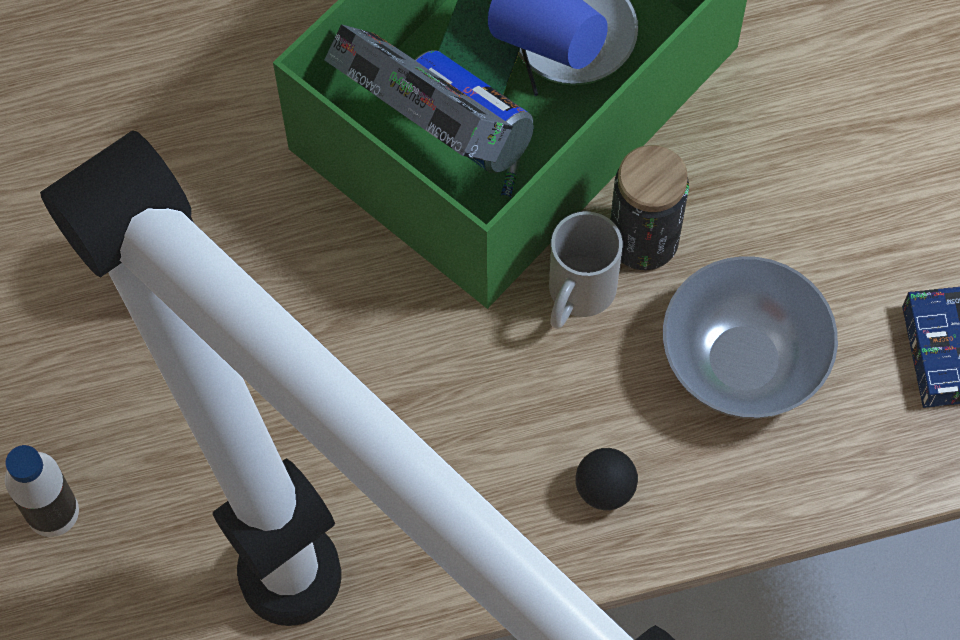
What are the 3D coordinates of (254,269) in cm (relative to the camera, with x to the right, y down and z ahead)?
(-21.6, -4.8, 210.6)

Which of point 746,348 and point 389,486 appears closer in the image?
point 389,486

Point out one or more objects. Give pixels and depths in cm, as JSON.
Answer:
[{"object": "bowl", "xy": [750, 337], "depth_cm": 207.1}, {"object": "ball", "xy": [606, 479], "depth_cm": 196.2}]

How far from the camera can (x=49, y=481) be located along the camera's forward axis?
1909 mm

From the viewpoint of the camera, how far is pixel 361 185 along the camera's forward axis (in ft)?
6.827

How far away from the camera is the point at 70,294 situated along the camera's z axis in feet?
6.878

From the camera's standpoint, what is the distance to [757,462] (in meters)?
2.026

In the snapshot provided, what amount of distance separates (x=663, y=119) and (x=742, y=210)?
120mm

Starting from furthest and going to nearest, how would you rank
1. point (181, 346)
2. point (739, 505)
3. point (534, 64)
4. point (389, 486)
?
1. point (534, 64)
2. point (739, 505)
3. point (181, 346)
4. point (389, 486)

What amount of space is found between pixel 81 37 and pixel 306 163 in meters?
0.272

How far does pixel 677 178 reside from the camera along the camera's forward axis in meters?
1.985

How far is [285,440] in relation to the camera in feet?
6.682

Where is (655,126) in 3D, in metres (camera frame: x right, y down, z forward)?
(0.172, -0.189, 2.145)

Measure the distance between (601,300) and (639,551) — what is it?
240 millimetres

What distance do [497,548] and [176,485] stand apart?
2.141 feet

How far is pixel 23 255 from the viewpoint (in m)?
2.113

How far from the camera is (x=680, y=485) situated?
2.017 m

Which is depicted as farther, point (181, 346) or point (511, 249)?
point (511, 249)
